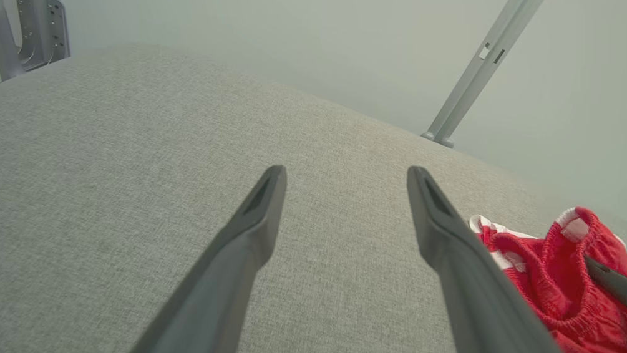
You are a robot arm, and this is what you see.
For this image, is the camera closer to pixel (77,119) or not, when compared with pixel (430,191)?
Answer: no
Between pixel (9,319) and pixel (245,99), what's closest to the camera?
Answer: pixel (9,319)
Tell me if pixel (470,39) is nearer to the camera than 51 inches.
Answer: yes
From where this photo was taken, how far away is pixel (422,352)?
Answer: 8 inches
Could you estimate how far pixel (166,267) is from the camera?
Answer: 8 inches
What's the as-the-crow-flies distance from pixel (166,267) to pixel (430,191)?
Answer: 7 inches
